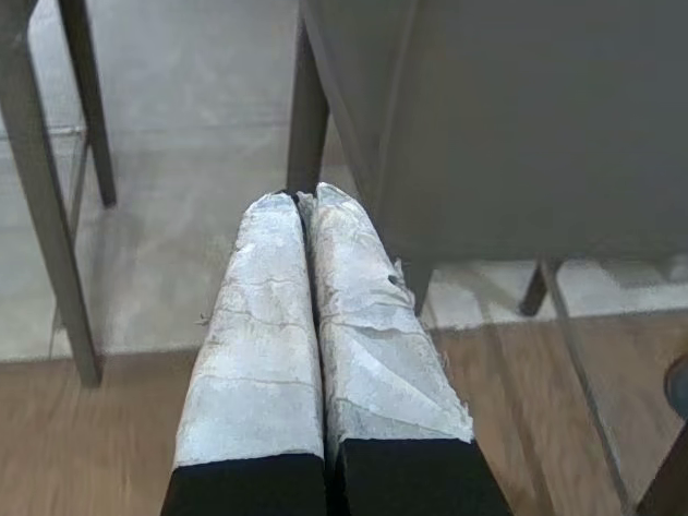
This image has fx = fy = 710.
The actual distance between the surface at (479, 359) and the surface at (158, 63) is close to 3.6 ft.
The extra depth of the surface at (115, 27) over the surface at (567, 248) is 4.5 ft.
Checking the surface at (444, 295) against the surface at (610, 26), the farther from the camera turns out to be the surface at (444, 295).
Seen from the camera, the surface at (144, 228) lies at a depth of 4.1 ft.
